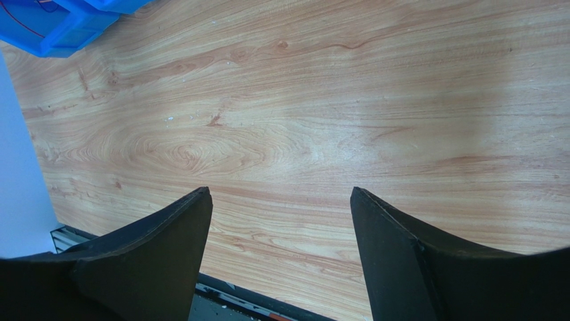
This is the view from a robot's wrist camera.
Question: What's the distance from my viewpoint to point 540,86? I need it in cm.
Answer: 15.7 centimetres

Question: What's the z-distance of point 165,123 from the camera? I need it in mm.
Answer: 352 millimetres

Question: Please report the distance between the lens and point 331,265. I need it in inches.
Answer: 10.5 inches

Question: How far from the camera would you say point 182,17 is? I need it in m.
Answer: 0.292 metres

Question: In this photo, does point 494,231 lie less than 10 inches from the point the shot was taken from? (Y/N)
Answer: Y

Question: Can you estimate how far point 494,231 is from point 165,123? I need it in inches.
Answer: 13.3 inches

